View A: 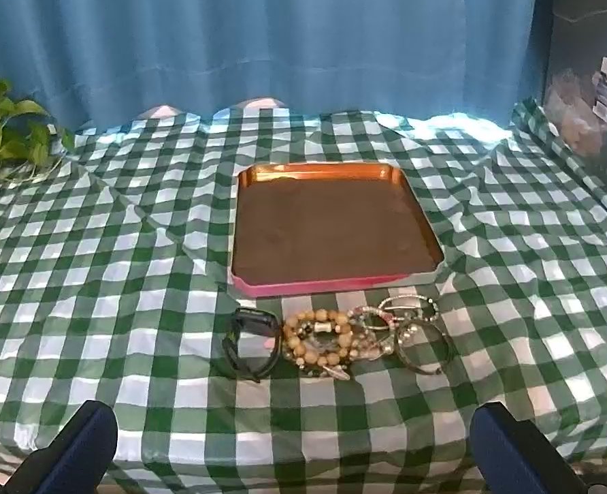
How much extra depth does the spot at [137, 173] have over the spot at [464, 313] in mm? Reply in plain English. Measured from the camera, the spot at [137, 173] sits behind the spot at [464, 313] by 226 millimeters.
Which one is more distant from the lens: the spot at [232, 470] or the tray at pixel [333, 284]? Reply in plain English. Depth comparison of the spot at [232, 470] and the tray at pixel [333, 284]: the farther is the tray at pixel [333, 284].
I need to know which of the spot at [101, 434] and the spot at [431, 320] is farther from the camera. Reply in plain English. Between the spot at [101, 434] and the spot at [431, 320], the one lying at greater depth is the spot at [431, 320].
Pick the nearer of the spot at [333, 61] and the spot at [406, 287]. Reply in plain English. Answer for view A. The nearer to the camera, of the spot at [333, 61] and the spot at [406, 287], is the spot at [406, 287].
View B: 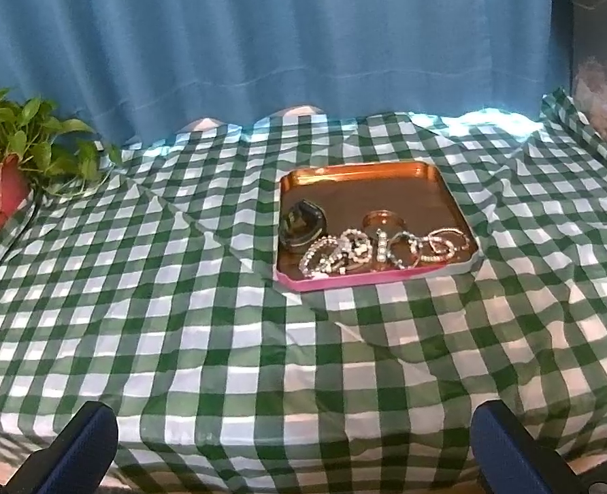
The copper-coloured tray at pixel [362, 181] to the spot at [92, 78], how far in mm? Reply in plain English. Straight-line distance, the copper-coloured tray at pixel [362, 181] to the spot at [92, 78]: 567 millimeters.
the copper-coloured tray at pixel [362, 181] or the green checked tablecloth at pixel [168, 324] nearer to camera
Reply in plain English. In the depth comparison of the copper-coloured tray at pixel [362, 181] and the green checked tablecloth at pixel [168, 324], the closer one is the green checked tablecloth.
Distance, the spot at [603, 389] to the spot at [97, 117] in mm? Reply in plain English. Going straight from the spot at [603, 389] to the spot at [97, 117] covers 945 millimeters.
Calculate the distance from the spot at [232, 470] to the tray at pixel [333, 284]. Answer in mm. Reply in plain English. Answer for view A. Between the spot at [232, 470] and the tray at pixel [333, 284], the distance is 220 millimeters.
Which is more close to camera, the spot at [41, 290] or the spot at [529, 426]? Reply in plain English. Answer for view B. Between the spot at [529, 426] and the spot at [41, 290], the nearer to the camera turns out to be the spot at [529, 426].
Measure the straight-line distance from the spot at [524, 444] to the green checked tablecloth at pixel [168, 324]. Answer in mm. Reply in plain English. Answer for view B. The direct distance between the spot at [524, 444] and the green checked tablecloth at pixel [168, 324] works out to 431 millimeters.
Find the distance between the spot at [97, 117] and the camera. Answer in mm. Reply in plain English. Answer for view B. The range from the camera to the spot at [97, 117] is 763 millimeters.
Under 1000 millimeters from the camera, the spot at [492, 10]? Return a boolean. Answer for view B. True
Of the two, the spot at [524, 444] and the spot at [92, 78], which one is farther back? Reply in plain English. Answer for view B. Of the pair the spot at [524, 444] and the spot at [92, 78], the one farther out is the spot at [92, 78].
